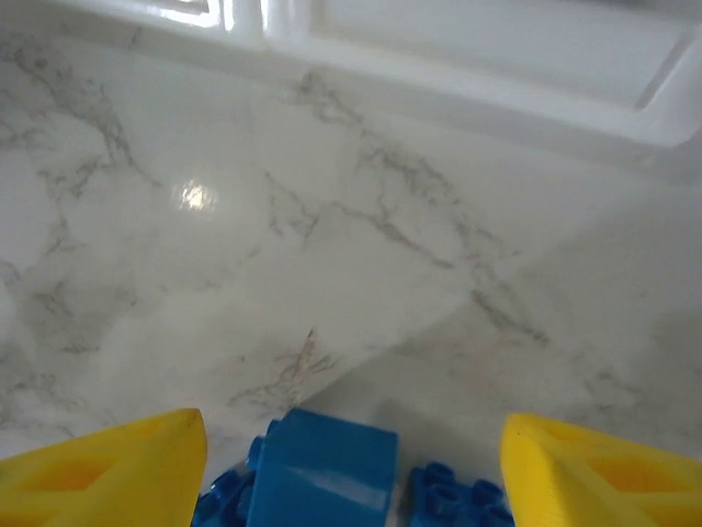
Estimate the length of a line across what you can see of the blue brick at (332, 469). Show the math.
True span ≈ 4.5 cm
Edges: (249, 466), (395, 472)
Span in pixels = √((395 − 249)² + (472 − 466)²) = 146 px
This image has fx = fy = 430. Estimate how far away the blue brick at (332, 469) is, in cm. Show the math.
Depth = focal length × true span ÷ span in pixels = 430 × 4.5 ÷ 146 = 13.3 cm
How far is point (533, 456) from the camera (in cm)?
7.8
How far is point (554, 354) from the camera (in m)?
0.143
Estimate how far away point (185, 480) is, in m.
0.084
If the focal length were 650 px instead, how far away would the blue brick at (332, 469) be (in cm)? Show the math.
Depth = focal length × true span ÷ span in pixels = 650 × 4.5 ÷ 146 = 20.0 cm
